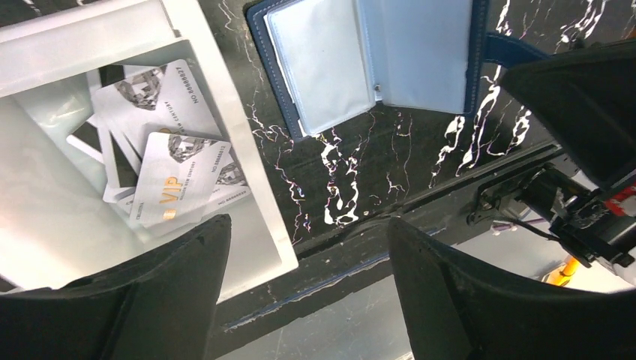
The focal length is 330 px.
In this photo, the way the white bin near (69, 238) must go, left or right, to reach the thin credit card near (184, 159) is right.
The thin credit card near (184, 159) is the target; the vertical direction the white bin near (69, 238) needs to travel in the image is up.
